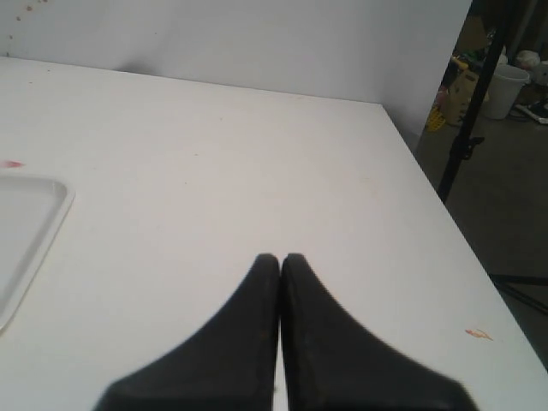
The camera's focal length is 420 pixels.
Looking through the camera, pixel [408, 152] is about 61.3 cm away.
The segment joining pixel [345, 163] and pixel [318, 284] has a length of 47.4 cm.
Looking at pixel [318, 204] and pixel [447, 287], the one further back is pixel [318, 204].
The range from the camera to pixel [318, 284] is 9.7 cm.
Measured in 3D, the distance from pixel [369, 334] to pixel [408, 152] is 57.3 cm.
